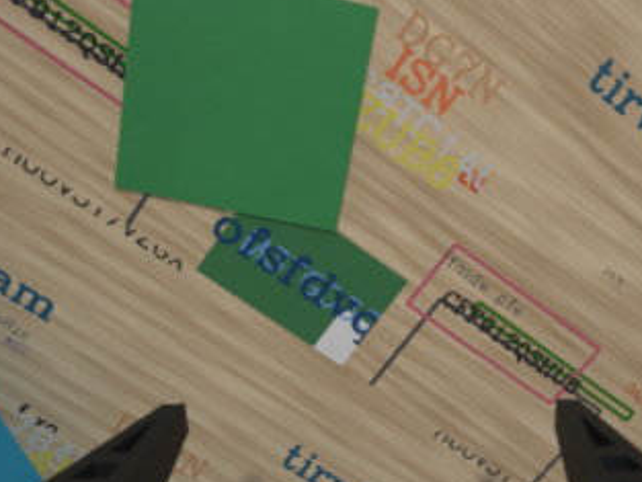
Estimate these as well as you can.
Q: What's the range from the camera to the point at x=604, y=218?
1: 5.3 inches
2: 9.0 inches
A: 2
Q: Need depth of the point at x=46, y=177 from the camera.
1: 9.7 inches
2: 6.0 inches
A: 1
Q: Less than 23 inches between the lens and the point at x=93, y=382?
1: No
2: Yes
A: 2
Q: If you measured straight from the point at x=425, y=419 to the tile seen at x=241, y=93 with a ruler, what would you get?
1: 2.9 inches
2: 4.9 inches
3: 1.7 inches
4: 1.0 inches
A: 2
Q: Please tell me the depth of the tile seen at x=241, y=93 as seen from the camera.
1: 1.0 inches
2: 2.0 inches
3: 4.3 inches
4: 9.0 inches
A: 4
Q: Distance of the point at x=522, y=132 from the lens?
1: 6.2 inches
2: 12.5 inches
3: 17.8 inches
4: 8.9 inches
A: 4
